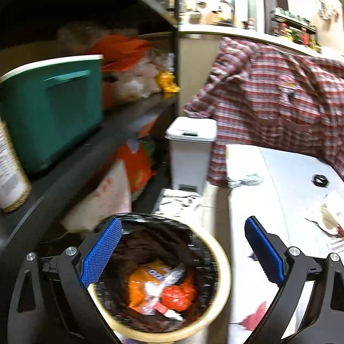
The distance from the camera to the cloth at pixel (181, 201) is 76 centimetres.
Of the pair the white pedal bin at pixel (191, 151) and the green box at pixel (51, 111), the one farther out is the white pedal bin.
The estimated depth of the cream bin at pixel (223, 278) from the camera is 24 centimetres.
